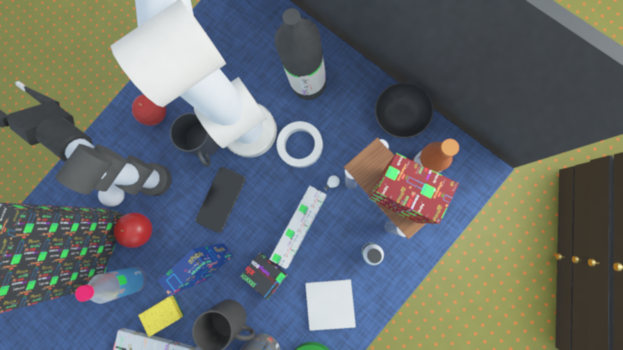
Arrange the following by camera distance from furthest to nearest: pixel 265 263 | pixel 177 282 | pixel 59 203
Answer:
pixel 59 203 > pixel 265 263 > pixel 177 282

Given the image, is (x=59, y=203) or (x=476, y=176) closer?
(x=476, y=176)

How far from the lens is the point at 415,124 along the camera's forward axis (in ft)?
2.94

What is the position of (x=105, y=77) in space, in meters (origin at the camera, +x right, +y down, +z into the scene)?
(-1.097, -0.520, 1.985)

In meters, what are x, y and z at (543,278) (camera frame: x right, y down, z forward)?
(1.038, 0.466, 1.670)

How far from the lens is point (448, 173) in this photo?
34.76 inches

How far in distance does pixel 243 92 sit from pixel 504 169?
2.037 ft

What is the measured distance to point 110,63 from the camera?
6.536ft

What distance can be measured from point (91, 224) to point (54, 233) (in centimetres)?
9.8

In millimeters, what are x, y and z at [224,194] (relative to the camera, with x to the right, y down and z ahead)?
(-214, 47, 917)

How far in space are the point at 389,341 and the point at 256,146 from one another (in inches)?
49.15

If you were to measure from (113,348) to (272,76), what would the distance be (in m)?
0.76

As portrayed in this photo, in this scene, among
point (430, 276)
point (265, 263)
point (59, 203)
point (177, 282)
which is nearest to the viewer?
point (177, 282)

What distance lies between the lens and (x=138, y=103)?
2.946 ft

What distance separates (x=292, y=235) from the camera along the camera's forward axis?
33.83 inches

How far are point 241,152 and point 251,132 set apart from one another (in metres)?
0.08

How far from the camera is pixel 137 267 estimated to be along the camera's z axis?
91.9 centimetres

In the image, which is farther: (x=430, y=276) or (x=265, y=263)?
(x=430, y=276)

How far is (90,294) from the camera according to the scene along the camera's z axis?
73.5 centimetres

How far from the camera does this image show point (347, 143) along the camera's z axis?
0.91 metres

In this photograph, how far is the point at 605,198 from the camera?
1.35 m

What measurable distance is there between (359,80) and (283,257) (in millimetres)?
471

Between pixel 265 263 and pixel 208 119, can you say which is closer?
pixel 208 119
